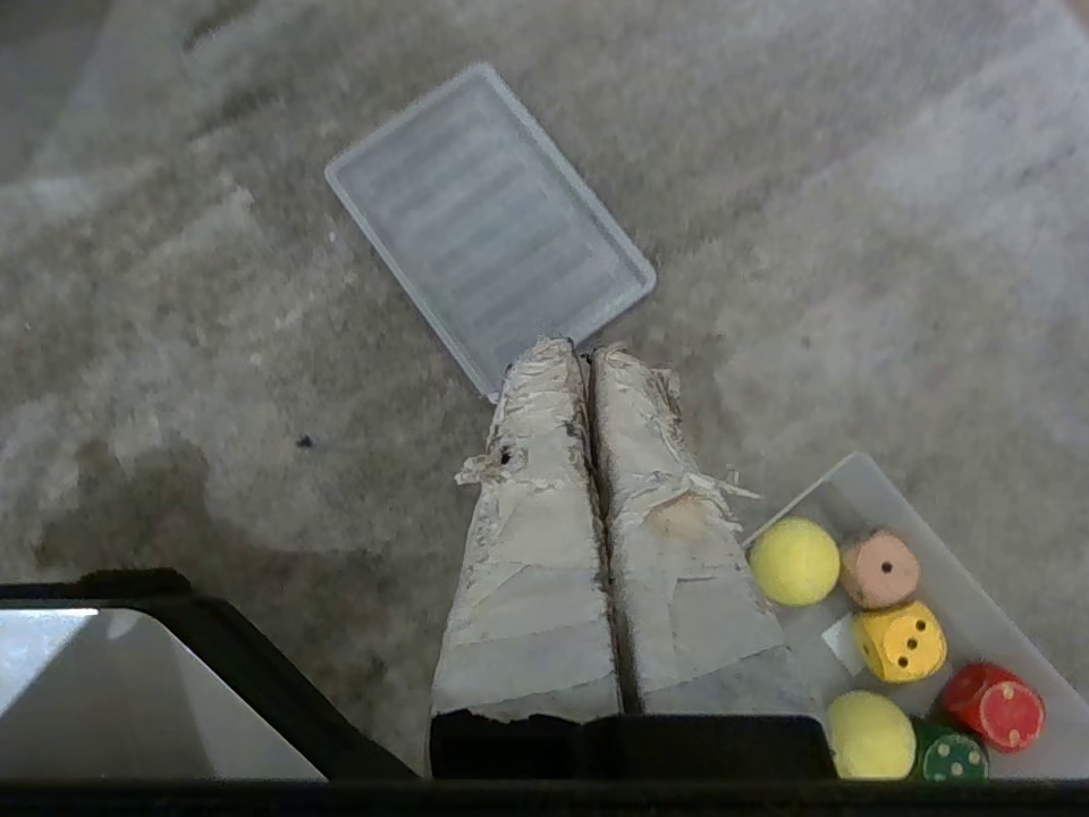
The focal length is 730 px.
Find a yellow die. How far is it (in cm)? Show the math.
Position in the image: (897, 633)
Edges: (863, 652), (942, 634)
Size in the image = √((942 - 863)² + (652 - 634)²) = 81 px
Real size ≈ 5.6 cm
Depth = focal length × real size / size in the image = 730 × 5.6 / 81 = 50.5 cm
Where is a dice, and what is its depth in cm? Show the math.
Position in the image: (877, 563)
Edges: (847, 590), (912, 554)
Size in the image = √((912 - 847)² + (590 - 554)²) = 74 px
Real size ≈ 5.4 cm
Depth = focal length × real size / size in the image = 730 × 5.4 / 74 = 53.3 cm
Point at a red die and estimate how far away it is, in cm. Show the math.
Position in the image: (994, 705)
Edges: (976, 732), (1017, 676)
Size in the image = √((1017 - 976)² + (732 - 676)²) = 69 px
Real size ≈ 5.0 cm
Depth = focal length × real size / size in the image = 730 × 5.0 / 69 = 52.9 cm
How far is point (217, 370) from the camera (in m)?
0.64
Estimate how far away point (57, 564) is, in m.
0.62
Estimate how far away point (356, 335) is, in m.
0.64
